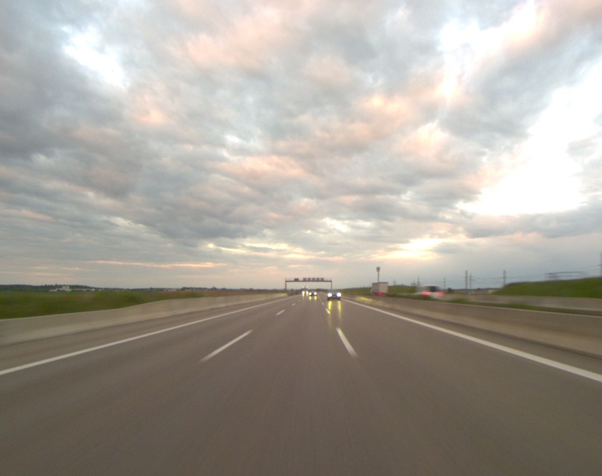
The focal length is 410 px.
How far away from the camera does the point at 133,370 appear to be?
8767 mm

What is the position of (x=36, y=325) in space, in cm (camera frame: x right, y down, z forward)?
(-957, 318, 1454)

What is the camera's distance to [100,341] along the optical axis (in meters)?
14.5

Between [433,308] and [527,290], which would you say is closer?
[433,308]

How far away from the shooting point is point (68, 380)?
25.8ft

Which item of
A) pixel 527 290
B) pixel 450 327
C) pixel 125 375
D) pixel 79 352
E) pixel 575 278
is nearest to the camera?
pixel 125 375

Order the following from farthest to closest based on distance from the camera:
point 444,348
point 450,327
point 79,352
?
1. point 450,327
2. point 79,352
3. point 444,348

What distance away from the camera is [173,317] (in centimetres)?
2730

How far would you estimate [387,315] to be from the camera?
23530 millimetres

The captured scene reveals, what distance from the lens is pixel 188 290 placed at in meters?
43.7

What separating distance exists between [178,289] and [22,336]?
31.3 meters

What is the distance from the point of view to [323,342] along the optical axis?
40.5 feet

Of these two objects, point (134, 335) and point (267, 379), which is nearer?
point (267, 379)

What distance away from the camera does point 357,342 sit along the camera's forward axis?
12206 mm

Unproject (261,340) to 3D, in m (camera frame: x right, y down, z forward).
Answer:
(-1.36, 3.53, 13.59)

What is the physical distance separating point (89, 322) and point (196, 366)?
445 inches

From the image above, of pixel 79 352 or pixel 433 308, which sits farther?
pixel 433 308

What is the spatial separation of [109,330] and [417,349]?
15.0 metres

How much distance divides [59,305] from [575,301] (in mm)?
40980

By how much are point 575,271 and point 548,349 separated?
170 ft

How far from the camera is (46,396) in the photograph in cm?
665

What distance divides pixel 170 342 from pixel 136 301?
1727 centimetres

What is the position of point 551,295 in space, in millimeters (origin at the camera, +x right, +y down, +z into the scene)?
(29316, 6792, 46471)
